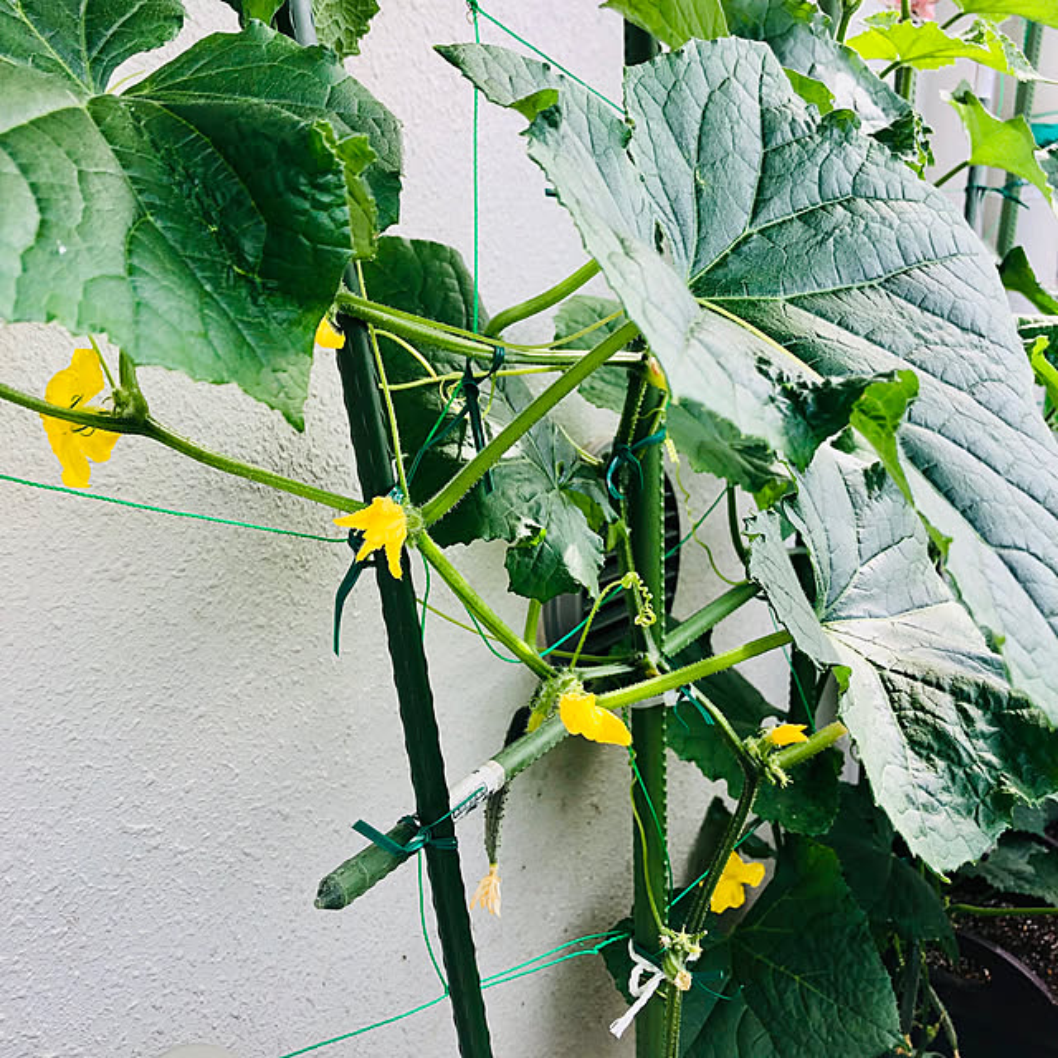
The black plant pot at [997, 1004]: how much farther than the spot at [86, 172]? Approximately 27.6 in
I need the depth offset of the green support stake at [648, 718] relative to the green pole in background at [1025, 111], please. Approximately -19.9 in
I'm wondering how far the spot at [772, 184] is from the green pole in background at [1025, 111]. Approximately 30.2 in
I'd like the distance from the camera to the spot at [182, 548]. Approximately 29.8 in
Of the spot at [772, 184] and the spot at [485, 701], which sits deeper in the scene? The spot at [485, 701]
